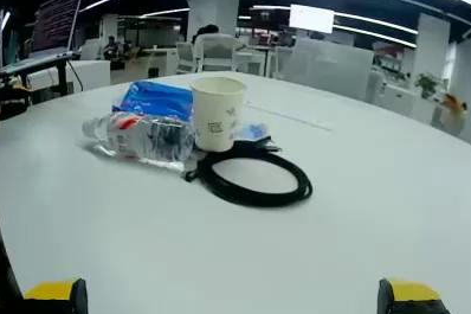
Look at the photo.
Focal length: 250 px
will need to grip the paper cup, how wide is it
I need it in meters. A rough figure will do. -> 0.06 m.
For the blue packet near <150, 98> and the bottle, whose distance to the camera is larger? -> The blue packet.
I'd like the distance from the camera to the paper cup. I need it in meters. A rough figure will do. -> 0.28 m.
